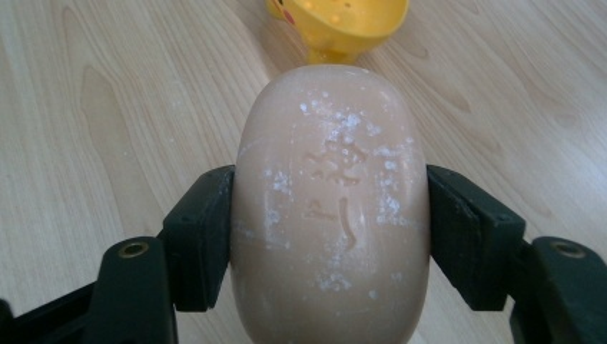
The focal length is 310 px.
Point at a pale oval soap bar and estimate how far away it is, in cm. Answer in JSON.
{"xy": [329, 240], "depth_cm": 6.8}
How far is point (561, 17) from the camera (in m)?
0.247
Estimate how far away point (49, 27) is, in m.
0.226
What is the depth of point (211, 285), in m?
0.069
